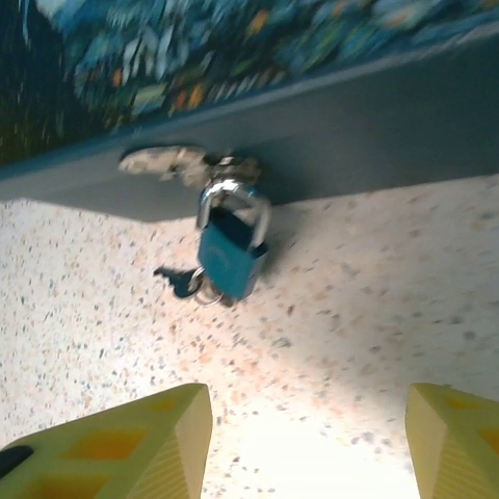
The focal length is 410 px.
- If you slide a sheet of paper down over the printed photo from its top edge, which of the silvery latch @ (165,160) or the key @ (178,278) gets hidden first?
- The silvery latch.
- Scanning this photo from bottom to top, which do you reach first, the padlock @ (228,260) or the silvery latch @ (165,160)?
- The padlock.
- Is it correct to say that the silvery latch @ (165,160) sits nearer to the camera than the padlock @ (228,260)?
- Yes.
